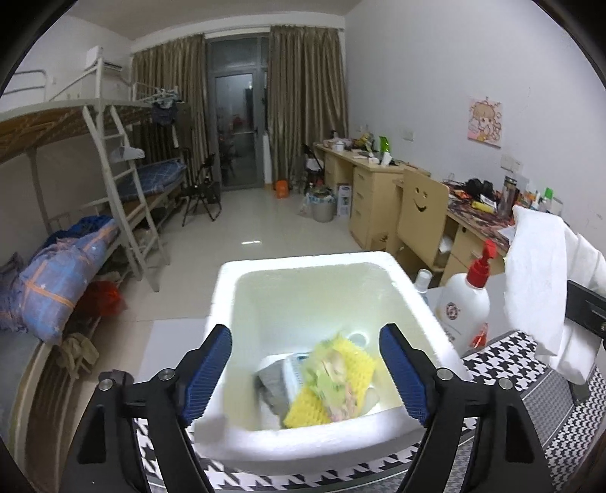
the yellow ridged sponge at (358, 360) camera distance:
8 inches
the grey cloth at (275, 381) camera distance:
9 inches
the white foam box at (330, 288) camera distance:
9 inches
